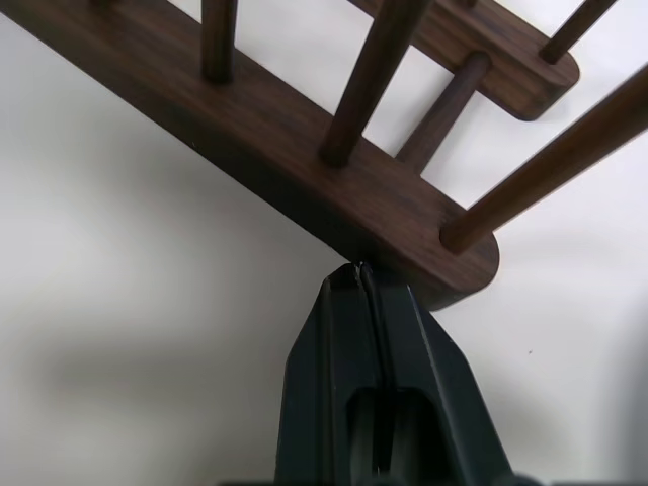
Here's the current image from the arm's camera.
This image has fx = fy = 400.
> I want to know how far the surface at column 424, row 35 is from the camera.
0.156 m.
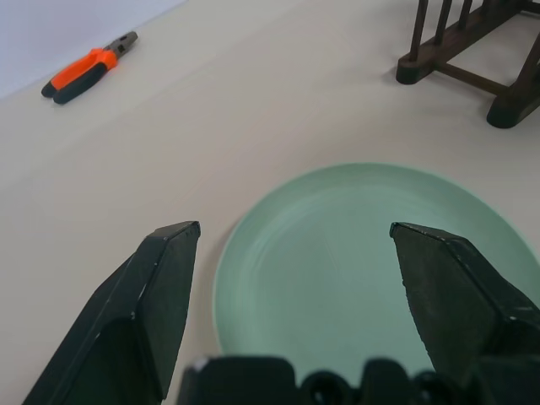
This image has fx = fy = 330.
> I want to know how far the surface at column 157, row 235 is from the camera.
0.081 m.
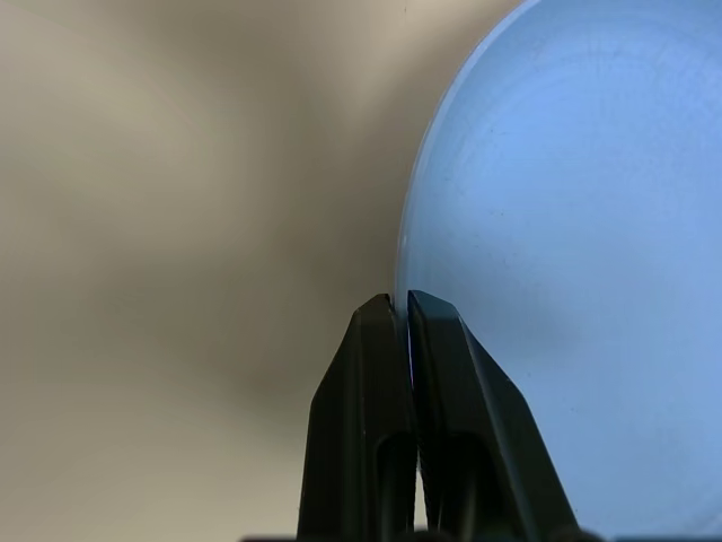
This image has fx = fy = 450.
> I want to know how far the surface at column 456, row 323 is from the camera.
0.080 m.
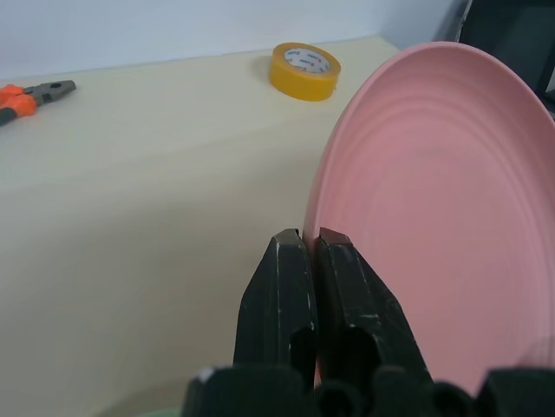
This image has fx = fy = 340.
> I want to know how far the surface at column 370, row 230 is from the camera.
0.131 m.
